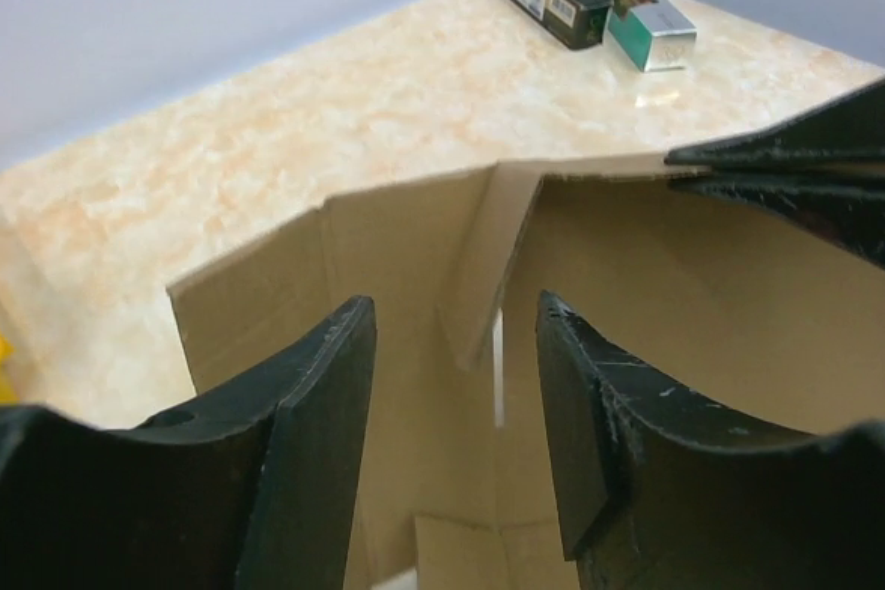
The forward offset of the paper box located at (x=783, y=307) from the gripper's fingertips along the approach axis is 1.9 in.
Relative to the end effector, the paper box falls on the right.
